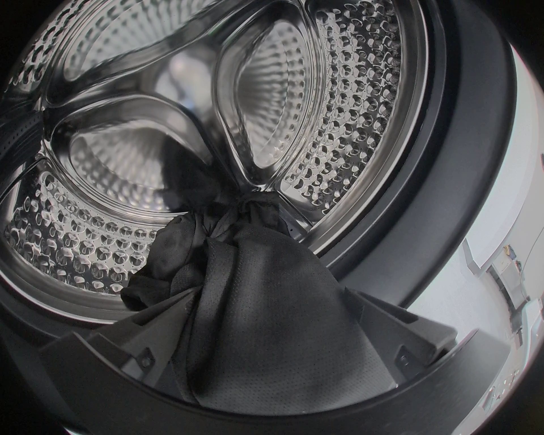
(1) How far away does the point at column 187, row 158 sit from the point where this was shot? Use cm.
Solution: 21.3 centimeters
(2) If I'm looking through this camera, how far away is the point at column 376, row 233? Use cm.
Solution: 10.1 centimeters
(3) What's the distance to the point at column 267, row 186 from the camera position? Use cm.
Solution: 33.2 centimeters
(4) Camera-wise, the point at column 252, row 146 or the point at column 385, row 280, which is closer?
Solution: The point at column 385, row 280
